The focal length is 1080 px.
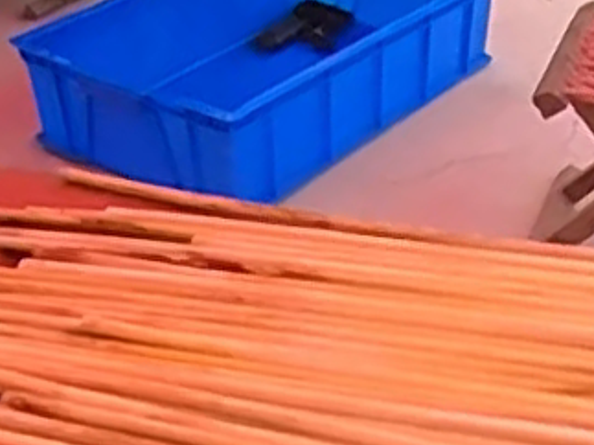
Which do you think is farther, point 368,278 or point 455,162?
point 455,162

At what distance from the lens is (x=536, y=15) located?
2.002 metres

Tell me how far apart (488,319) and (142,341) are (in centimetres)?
19.2

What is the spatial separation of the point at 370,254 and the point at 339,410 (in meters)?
0.138

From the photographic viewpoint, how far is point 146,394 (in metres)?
0.556

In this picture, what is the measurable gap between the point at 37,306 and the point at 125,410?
0.127 metres

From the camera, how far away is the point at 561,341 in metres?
0.581

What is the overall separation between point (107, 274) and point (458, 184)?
90.3 centimetres

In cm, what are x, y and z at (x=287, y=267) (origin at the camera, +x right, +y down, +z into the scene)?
(-0.5, 2.7, 65.1)

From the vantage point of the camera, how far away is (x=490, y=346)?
57.8 cm

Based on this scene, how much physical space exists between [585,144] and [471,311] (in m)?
1.010

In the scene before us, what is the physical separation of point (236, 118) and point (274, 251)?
69.7 centimetres

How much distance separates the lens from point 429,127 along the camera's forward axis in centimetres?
162.5

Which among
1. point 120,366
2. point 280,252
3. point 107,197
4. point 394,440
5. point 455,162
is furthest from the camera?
point 455,162

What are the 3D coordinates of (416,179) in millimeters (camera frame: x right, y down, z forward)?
(166, -60, 1502)

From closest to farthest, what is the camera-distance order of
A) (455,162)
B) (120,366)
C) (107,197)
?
(120,366) → (107,197) → (455,162)

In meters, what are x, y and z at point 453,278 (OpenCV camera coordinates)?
(0.091, 0.033, 0.626)

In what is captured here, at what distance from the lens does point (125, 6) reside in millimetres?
1737

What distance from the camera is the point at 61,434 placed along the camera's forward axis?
53.3 cm

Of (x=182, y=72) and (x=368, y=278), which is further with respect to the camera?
(x=182, y=72)

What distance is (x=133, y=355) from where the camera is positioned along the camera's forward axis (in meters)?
0.589

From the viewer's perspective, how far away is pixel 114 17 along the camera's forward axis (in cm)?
172.6

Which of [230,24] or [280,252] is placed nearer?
[280,252]
